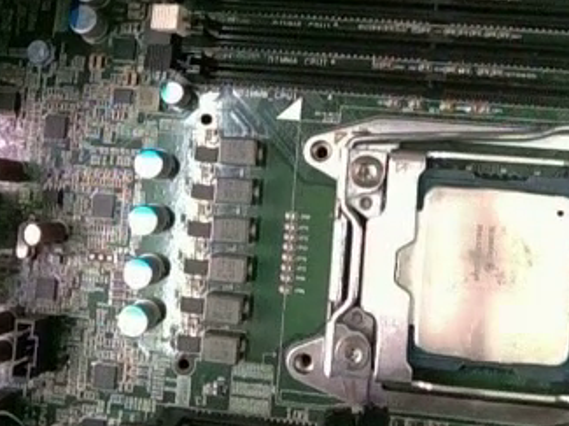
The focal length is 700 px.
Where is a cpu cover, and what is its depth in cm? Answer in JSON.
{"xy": [389, 262], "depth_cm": 17.6}
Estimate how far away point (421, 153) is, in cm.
17.7
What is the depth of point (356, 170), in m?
0.179
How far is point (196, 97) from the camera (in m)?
0.191
